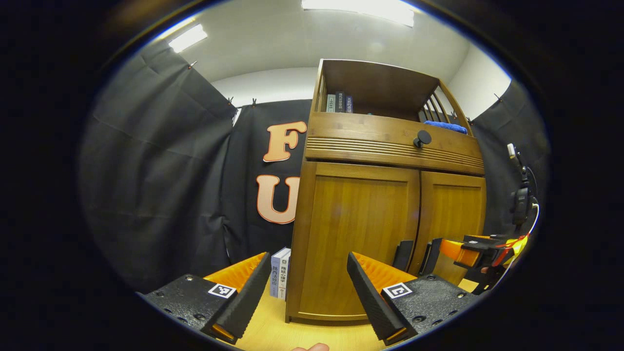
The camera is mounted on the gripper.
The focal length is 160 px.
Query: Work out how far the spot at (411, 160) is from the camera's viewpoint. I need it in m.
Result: Approximately 0.31 m.
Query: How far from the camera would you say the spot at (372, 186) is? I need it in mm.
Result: That's 320 mm.
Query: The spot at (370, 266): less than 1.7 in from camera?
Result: no
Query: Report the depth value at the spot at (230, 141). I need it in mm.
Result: Estimated at 946 mm.
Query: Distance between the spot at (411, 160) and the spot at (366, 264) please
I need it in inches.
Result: Roughly 12 in.
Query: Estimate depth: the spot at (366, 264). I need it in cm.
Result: 11 cm from the camera.
